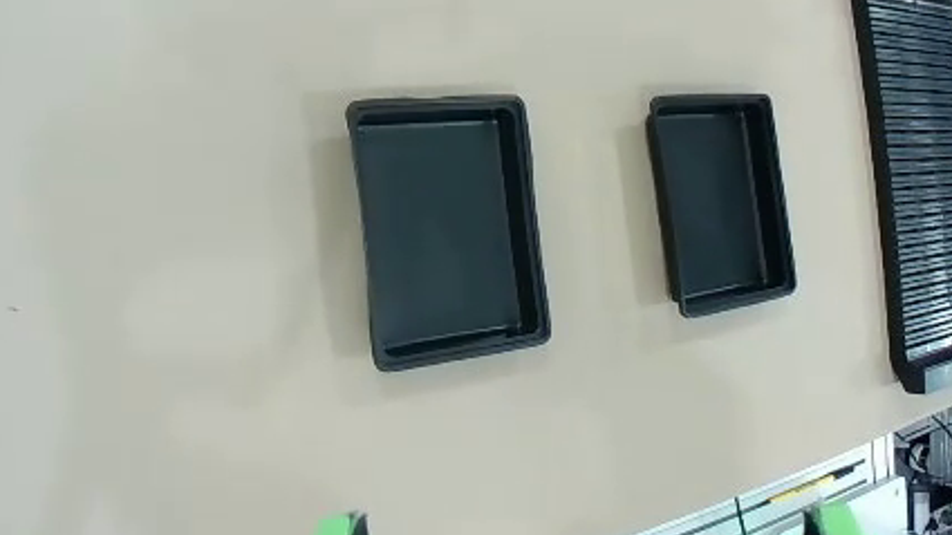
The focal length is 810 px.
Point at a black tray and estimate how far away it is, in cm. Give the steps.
Location: (444, 166)
Edge pixels: (434, 100), (463, 358)
Apparent size = √((463 - 434)² + (358 - 100)²) = 260 px
Physical size ≈ 19.0 cm
Depth = focal length · physical size / apparent size = 810 · 19.0 / 260 = 59.2 cm
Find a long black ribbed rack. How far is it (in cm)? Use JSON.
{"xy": [908, 23], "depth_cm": 84.4}
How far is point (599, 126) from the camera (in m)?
0.669
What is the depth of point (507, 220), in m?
0.623
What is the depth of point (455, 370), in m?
0.604
